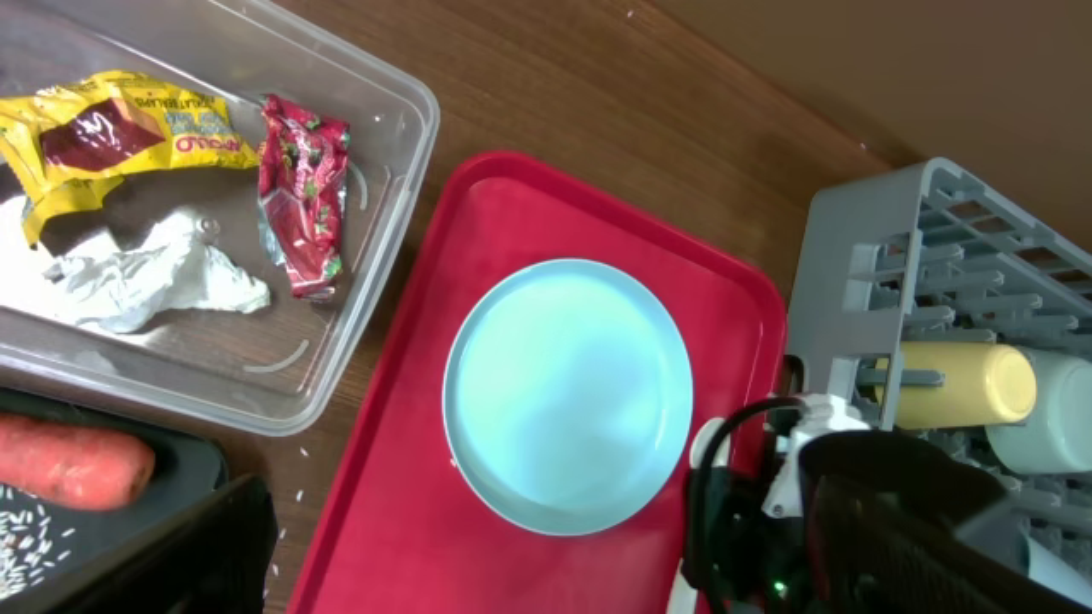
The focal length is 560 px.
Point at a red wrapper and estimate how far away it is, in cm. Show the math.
Pixel: (304, 147)
Edges: (296, 295), (306, 109)
Apparent span = sqrt((306 - 296)^2 + (295 - 109)^2) = 186 px
Actual span: about 10.9 cm
Depth = focal length * actual span / apparent span = 560 * 10.9 / 186 = 32.8 cm
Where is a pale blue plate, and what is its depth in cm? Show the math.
Pixel: (567, 377)
Edges: (568, 260), (568, 534)
Apparent span = 534 - 260 = 274 px
Actual span: about 18.6 cm
Depth = focal length * actual span / apparent span = 560 * 18.6 / 274 = 38.0 cm
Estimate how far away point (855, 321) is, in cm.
41.5
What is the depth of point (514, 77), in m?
0.41
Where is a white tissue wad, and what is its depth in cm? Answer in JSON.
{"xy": [120, 287], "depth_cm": 29.3}
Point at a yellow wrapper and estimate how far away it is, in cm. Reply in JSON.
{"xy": [115, 125], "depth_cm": 26.9}
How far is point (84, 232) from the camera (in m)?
0.30
